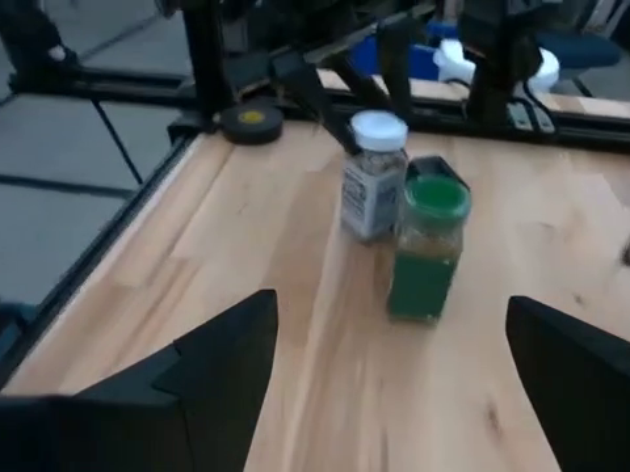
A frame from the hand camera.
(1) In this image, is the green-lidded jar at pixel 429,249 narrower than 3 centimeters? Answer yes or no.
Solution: no
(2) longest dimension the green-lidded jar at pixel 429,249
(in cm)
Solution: 12.8 centimeters
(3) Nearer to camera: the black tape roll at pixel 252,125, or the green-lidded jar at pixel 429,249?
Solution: the green-lidded jar
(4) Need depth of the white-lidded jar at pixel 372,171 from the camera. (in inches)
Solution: 13.5 inches
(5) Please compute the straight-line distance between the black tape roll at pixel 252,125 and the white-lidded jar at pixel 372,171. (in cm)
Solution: 23.3 centimeters
